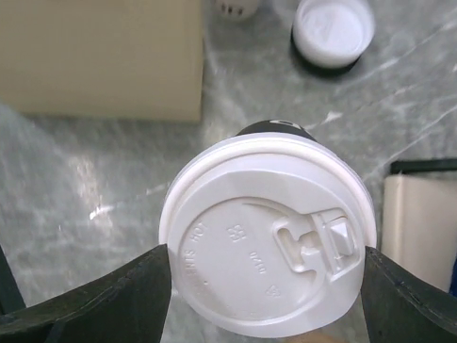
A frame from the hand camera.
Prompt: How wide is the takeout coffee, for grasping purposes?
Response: 8.3cm

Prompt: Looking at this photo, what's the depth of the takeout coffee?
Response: 13.8cm

